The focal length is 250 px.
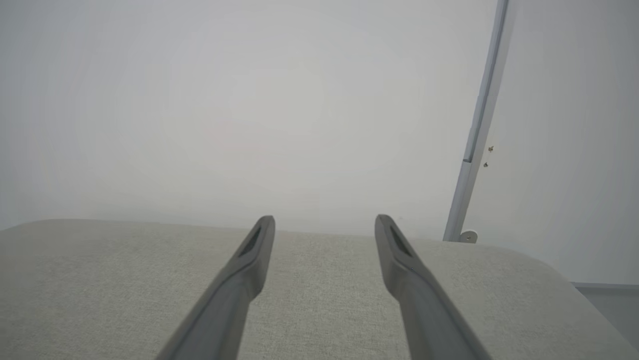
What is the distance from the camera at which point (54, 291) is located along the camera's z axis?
0.315 m

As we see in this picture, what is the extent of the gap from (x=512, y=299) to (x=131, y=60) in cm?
78.3

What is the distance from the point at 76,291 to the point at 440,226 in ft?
2.229

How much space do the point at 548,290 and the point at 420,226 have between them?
279mm

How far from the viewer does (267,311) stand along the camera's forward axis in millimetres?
285

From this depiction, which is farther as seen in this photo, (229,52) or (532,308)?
(229,52)

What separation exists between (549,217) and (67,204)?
1.286 meters

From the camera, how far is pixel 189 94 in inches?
20.48

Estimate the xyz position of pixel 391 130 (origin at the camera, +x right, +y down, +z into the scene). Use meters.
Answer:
(0.154, -0.099, 0.516)

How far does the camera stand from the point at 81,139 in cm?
58.1

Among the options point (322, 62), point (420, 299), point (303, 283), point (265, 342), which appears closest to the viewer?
point (420, 299)

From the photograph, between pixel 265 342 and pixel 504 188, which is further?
pixel 504 188

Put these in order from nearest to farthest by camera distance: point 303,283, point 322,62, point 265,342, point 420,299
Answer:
point 420,299 → point 265,342 → point 303,283 → point 322,62

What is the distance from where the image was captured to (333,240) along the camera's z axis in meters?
0.422

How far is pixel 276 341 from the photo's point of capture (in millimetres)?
253

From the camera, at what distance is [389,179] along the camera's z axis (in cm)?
55.7

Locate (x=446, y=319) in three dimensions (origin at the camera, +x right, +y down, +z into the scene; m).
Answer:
(0.032, 0.036, 0.061)

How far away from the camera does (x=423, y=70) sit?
46.9cm

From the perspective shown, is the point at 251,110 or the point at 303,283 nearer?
the point at 303,283

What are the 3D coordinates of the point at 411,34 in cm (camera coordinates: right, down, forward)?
(17.3, -26.3, 44.8)

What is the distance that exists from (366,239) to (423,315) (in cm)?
37.2

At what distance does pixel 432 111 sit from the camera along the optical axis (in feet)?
1.624

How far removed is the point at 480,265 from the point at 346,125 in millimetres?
343
